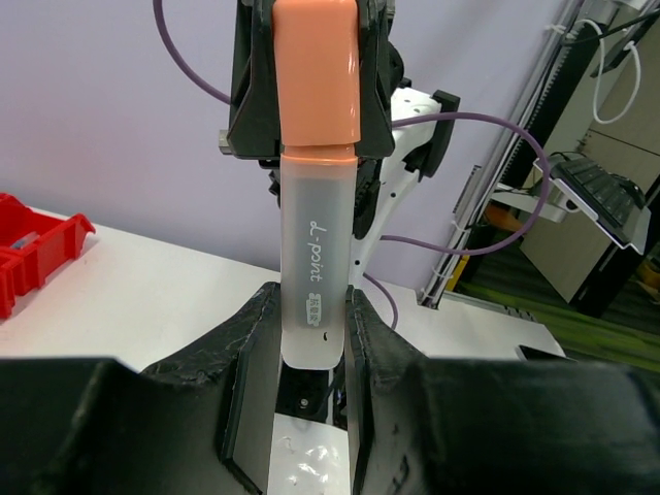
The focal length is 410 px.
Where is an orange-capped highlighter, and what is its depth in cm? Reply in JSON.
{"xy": [317, 62], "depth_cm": 11.3}
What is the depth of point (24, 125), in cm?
72.6
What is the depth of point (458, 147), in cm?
73.5
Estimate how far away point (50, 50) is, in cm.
66.9
